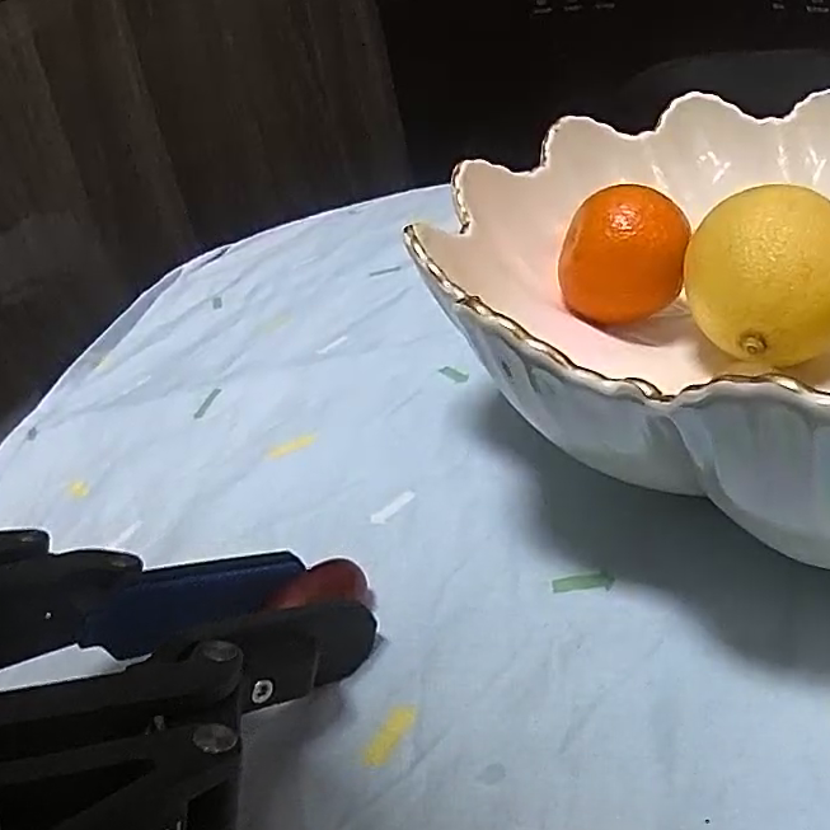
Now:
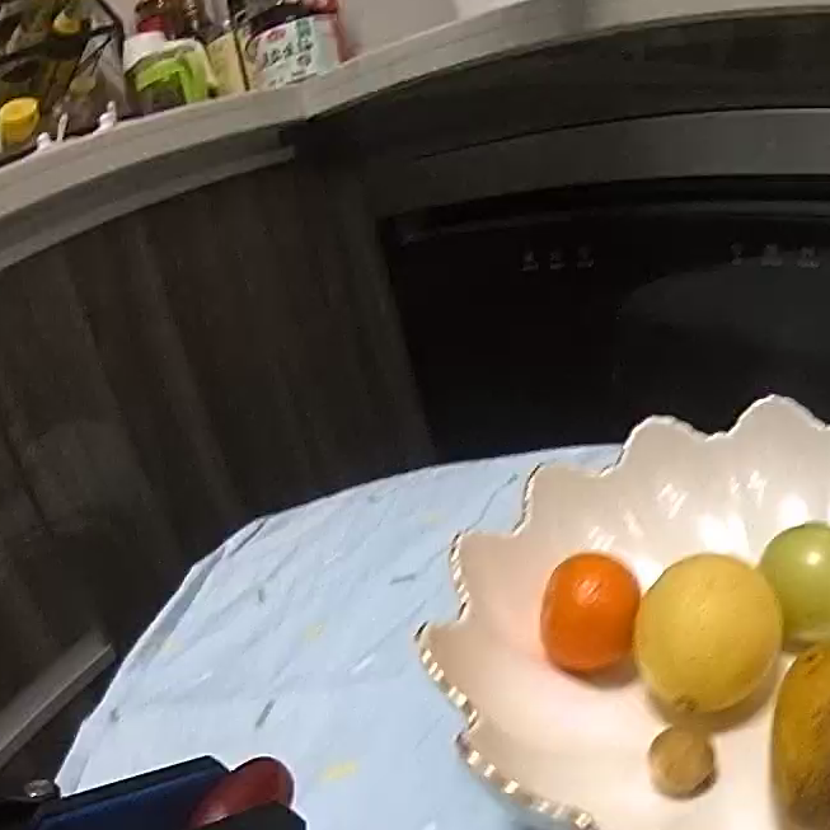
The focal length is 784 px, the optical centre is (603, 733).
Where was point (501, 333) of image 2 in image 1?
[504, 81]
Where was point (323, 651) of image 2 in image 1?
[283, 341]
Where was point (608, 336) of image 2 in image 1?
[624, 80]
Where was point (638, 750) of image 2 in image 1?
hidden
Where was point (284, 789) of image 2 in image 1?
moved
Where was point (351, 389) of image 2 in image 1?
[333, 145]
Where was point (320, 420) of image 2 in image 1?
[297, 174]
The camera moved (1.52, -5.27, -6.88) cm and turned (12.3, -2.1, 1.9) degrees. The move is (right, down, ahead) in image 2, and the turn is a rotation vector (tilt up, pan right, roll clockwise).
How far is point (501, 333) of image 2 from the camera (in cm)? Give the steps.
Match in image 1: (504, 81)
Lens distortion: too large to triangulate
Depth ≈ 64.3 cm
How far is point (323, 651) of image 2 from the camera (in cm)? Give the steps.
Match in image 1: (283, 341)
Lens distortion: too large to triangulate
Depth ≈ 37.2 cm
